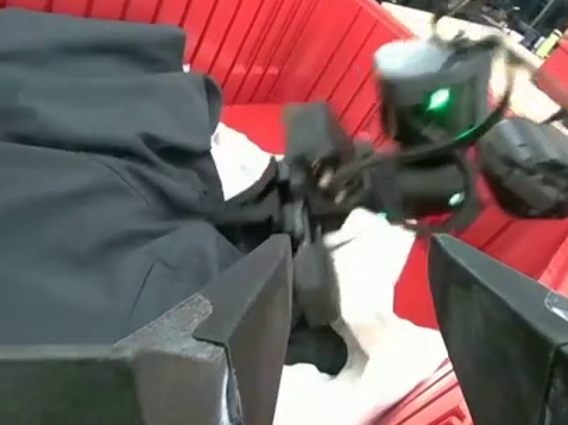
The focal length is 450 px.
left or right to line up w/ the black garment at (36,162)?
left
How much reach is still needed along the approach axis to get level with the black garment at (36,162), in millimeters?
about 151 mm
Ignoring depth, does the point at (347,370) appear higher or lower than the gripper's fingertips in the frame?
lower
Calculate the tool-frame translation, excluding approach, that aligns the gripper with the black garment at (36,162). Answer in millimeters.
left: 174 mm, down: 24 mm
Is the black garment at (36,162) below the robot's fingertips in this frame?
no
